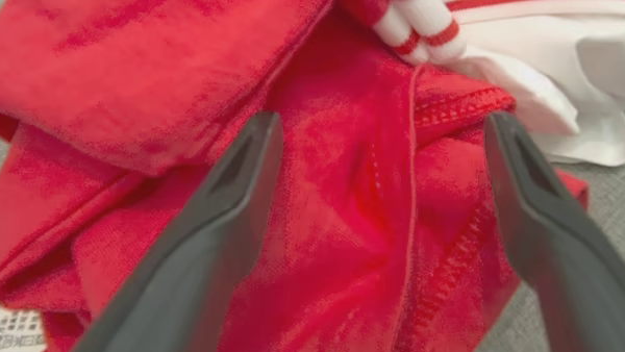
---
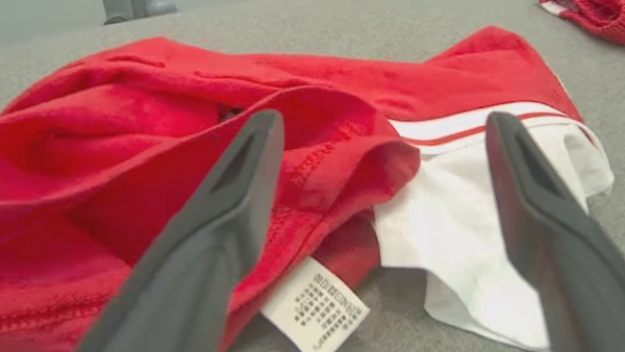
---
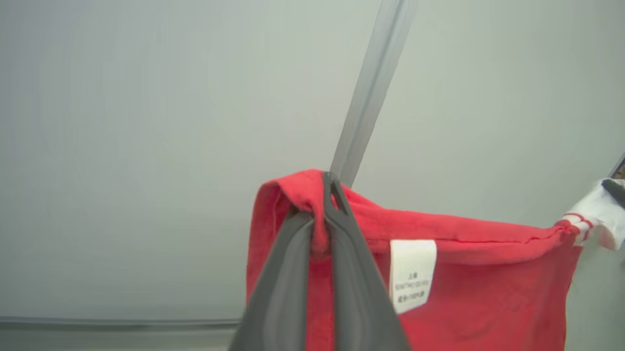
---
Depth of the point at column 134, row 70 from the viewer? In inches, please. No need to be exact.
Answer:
12 in
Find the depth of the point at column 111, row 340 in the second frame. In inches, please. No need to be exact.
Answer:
3 in
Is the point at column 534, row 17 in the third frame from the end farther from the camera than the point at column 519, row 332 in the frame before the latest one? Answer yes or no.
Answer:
No
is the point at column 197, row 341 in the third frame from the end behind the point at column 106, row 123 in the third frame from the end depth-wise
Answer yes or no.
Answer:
No
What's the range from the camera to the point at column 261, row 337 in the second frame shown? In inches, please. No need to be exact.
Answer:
8 in
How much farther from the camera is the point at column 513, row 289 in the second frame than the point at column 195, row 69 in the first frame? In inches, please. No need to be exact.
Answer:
4 in
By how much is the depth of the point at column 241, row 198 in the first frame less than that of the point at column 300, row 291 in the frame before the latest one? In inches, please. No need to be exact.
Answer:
4 in
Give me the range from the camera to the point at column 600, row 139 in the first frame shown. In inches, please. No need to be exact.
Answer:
6 in
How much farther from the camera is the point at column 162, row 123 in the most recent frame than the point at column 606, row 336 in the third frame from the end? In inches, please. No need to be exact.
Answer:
11 in
